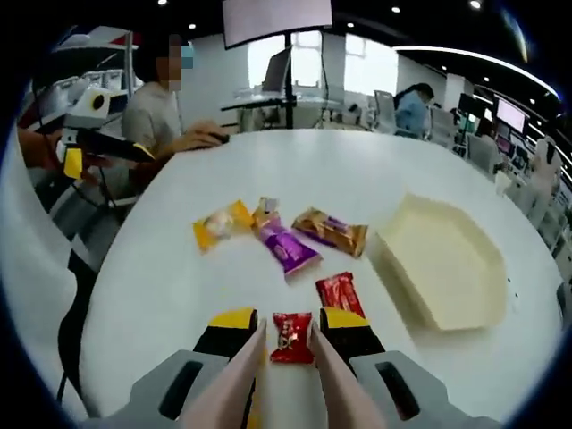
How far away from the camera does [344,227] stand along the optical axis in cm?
19.7

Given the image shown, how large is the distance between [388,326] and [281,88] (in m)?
0.793

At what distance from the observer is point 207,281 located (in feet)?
0.547

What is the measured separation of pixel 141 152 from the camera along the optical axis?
0.214 metres

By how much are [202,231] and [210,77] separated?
4.577 meters

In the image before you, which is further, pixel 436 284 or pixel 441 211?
pixel 441 211

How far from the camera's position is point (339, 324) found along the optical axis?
8.1 cm

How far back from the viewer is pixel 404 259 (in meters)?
0.181

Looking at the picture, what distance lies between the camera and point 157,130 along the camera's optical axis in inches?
20.12

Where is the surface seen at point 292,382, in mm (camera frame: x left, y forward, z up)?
(-2, 100, -117)

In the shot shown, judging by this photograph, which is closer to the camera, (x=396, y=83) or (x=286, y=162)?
(x=286, y=162)

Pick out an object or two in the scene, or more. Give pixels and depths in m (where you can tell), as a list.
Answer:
- white table (162, 286): 0.157 m
- desk (206, 179): 0.328 m
- beige hexagonal container (451, 269)
- small red snack packet (292, 336): 0.121 m

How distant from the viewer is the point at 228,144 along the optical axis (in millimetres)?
489

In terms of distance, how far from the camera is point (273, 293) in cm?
16.1

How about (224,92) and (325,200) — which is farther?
(224,92)

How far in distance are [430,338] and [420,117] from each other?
1.885 m

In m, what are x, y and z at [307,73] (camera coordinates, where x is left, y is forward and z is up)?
(-0.421, 3.520, 3.557)

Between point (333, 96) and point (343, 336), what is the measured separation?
4.976 m
